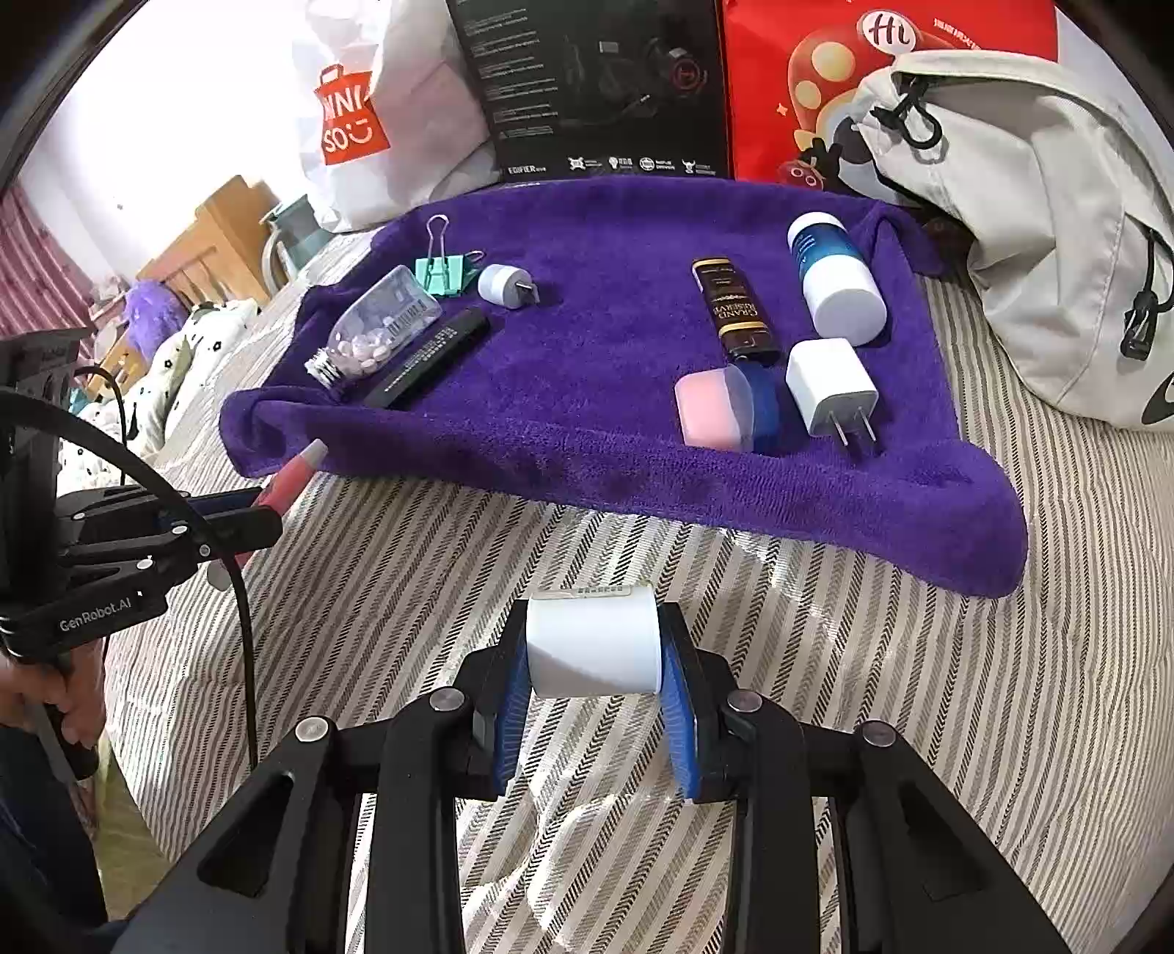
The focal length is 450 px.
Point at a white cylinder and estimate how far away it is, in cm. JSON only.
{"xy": [593, 641], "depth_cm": 9.9}
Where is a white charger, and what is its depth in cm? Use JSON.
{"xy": [829, 382], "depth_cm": 14.0}
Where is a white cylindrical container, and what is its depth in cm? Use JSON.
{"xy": [845, 303], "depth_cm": 15.7}
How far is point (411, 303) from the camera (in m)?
0.22
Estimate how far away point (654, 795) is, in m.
0.12
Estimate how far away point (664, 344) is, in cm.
19.6
